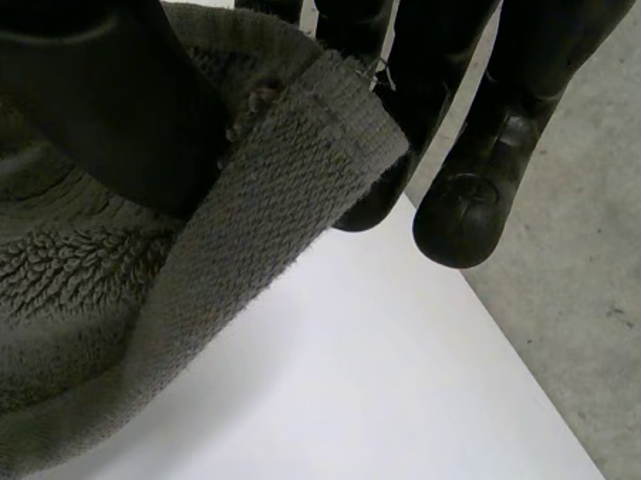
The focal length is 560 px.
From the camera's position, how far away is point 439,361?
17.81 inches

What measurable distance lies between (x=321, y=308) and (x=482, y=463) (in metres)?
0.174

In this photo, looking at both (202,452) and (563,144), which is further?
(563,144)

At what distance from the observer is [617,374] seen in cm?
59.2

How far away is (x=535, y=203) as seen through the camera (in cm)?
59.9

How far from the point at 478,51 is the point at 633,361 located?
13.90 inches

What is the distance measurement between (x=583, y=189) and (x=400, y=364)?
306 mm

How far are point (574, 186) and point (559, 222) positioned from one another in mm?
38

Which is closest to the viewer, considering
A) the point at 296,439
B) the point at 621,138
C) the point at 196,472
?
the point at 196,472

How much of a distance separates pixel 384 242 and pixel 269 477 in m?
0.298

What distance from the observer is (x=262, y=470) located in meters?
0.243

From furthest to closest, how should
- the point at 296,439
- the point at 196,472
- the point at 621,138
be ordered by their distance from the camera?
the point at 621,138
the point at 296,439
the point at 196,472

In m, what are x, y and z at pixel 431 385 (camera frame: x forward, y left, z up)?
(0.416, -0.081, -0.108)

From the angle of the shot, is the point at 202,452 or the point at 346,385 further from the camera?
the point at 346,385

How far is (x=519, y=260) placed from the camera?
2.012 ft

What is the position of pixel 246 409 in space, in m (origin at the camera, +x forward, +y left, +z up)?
(0.259, 0.035, -0.080)

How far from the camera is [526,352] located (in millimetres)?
624

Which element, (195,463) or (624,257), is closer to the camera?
(195,463)

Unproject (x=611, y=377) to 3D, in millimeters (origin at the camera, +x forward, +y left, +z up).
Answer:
(594, -301, -143)

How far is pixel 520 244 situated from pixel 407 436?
0.326 metres

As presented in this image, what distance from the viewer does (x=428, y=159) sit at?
0.634 m

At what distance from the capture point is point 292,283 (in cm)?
35.1

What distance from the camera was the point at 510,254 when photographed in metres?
0.616
